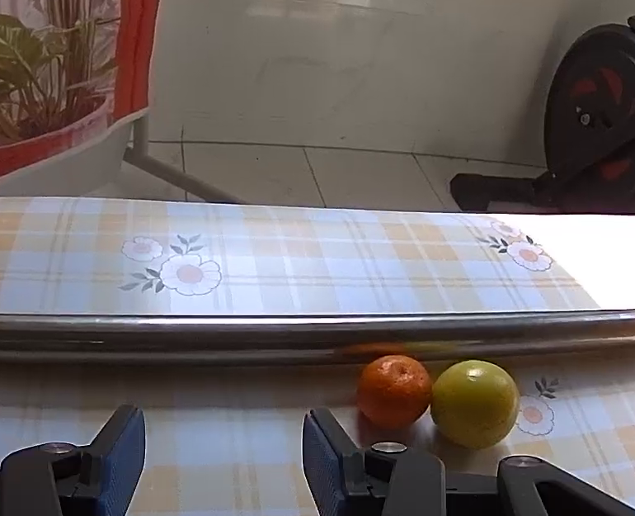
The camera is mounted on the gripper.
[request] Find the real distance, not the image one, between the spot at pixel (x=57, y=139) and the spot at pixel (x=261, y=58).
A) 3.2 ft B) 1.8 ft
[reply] B) 1.8 ft
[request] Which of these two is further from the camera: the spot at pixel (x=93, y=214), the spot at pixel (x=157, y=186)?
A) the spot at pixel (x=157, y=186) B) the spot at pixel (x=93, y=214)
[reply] A) the spot at pixel (x=157, y=186)
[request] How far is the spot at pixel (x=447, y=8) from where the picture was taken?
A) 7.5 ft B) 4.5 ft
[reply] B) 4.5 ft
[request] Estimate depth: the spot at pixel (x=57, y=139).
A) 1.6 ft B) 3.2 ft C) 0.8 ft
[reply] B) 3.2 ft
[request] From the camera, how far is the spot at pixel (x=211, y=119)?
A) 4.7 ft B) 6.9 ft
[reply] A) 4.7 ft
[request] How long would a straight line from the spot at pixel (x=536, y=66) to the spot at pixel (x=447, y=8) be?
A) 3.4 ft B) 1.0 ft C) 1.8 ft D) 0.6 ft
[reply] B) 1.0 ft
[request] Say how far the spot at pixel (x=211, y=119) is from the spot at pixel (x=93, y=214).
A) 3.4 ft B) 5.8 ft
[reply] A) 3.4 ft
